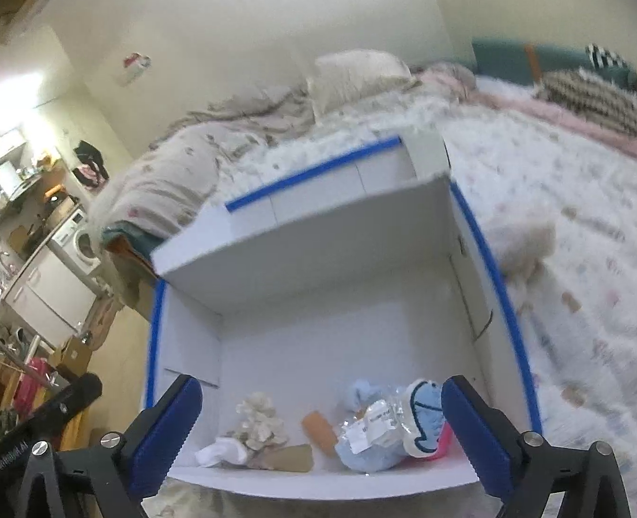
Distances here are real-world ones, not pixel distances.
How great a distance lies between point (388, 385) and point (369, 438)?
0.090m

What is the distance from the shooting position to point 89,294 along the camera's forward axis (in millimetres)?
2203

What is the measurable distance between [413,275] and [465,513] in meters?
0.264

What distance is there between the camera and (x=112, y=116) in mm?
1372

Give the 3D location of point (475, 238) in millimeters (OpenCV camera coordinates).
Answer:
(118, -18, 196)

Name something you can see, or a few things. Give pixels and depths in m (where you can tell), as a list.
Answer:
- fluffy cream plush [521, 246]: 0.257 m
- patterned bedsheet [608, 299]
- clear bag [382, 434]
- white cloth [222, 453]: 0.252 m

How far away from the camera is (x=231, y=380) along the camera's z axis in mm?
346

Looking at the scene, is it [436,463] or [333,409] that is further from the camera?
[333,409]

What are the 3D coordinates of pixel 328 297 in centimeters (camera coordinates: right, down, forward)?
(1.3, 4.8, 35.6)

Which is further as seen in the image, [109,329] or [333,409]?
[109,329]

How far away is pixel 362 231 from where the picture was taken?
0.289 m

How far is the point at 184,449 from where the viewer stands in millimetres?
251

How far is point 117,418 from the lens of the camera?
1.090 m

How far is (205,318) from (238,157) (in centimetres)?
87.6

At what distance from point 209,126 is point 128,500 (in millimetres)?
1362

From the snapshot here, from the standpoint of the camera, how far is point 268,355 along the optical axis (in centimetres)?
34.5

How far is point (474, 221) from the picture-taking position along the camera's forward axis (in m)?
0.201

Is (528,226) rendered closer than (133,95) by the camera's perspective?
Yes
